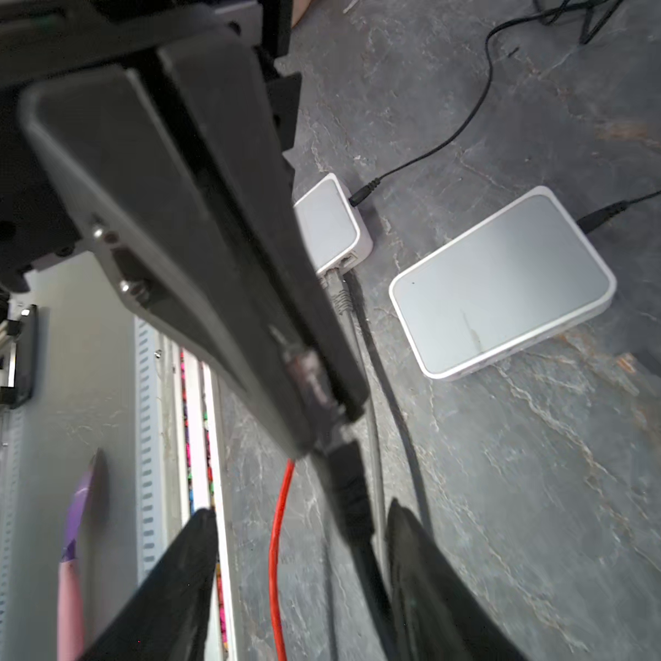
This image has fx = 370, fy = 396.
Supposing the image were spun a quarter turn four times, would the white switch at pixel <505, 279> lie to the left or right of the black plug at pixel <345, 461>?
right
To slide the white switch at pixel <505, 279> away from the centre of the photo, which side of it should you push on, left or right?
left
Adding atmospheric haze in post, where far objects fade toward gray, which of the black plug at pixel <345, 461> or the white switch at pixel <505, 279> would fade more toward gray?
the white switch
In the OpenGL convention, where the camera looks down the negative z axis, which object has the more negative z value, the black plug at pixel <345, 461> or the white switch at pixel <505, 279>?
the white switch
